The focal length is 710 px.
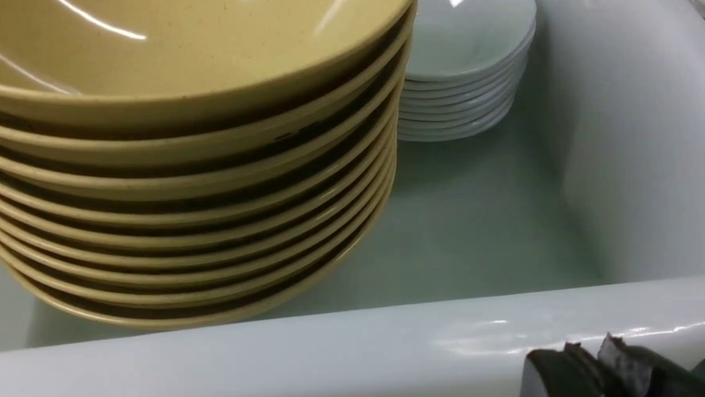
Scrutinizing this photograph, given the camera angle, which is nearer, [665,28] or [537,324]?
[537,324]

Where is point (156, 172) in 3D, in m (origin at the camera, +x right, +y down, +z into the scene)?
(-0.071, -0.009, 0.255)

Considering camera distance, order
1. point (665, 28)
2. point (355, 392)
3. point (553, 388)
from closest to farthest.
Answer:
1. point (553, 388)
2. point (355, 392)
3. point (665, 28)

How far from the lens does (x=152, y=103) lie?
226 mm

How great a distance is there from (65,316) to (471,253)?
0.247 metres

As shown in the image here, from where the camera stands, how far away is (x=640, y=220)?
1.275ft

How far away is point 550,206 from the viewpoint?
470mm

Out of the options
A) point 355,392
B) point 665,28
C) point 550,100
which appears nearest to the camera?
point 355,392

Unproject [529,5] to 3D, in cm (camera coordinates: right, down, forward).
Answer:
(11.6, -12.7, 48.2)

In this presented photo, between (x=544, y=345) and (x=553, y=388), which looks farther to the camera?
(x=544, y=345)

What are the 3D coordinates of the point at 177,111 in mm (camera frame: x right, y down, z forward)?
(-57, -28, 232)

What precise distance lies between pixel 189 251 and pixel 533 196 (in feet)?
0.859

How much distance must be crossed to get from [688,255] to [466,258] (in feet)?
0.424

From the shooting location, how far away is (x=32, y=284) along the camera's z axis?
315mm

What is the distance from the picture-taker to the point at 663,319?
24.9cm

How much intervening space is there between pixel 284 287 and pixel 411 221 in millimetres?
158

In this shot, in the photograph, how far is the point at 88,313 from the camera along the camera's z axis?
309mm

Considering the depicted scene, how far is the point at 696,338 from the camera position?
0.247 m

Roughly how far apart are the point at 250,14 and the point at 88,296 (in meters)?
0.164

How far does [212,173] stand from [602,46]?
0.864 ft

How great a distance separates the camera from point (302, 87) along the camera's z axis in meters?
0.251

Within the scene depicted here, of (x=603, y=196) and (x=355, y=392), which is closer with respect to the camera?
(x=355, y=392)

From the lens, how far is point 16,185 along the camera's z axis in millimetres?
266
